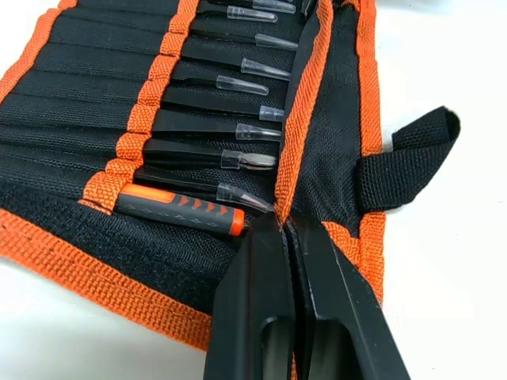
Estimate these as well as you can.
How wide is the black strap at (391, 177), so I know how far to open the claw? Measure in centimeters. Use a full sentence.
The black strap at (391, 177) measures 2.1 cm across.

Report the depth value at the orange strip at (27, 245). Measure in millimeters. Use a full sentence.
Relative to the camera, the orange strip at (27, 245) sits at a depth of 92 mm.

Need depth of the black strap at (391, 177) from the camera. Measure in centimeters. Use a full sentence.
From the viewpoint of this photo, the black strap at (391, 177) is 11.1 cm away.

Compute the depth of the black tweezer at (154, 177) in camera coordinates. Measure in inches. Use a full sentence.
Relative to the camera, the black tweezer at (154, 177) sits at a depth of 4.4 in.

